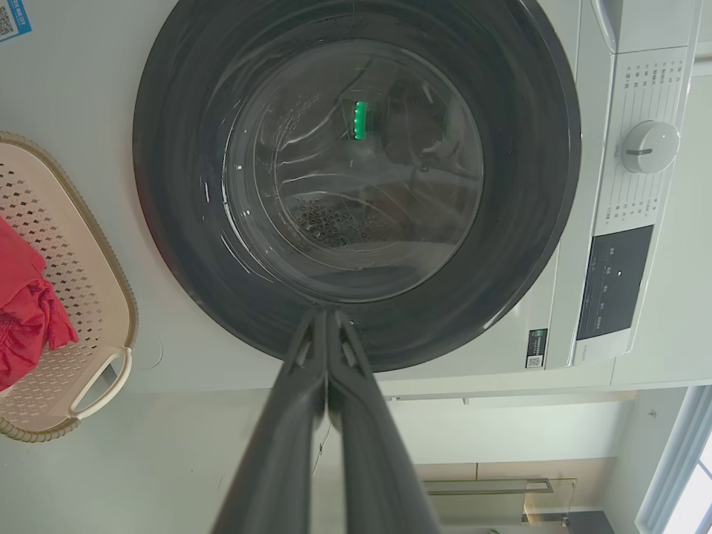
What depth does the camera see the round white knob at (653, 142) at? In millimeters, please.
Approximately 340 millimeters

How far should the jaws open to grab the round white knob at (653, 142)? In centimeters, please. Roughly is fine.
Approximately 5 centimeters

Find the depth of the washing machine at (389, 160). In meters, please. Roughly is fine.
Approximately 0.43 meters

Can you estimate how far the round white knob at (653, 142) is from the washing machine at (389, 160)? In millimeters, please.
Approximately 257 millimeters

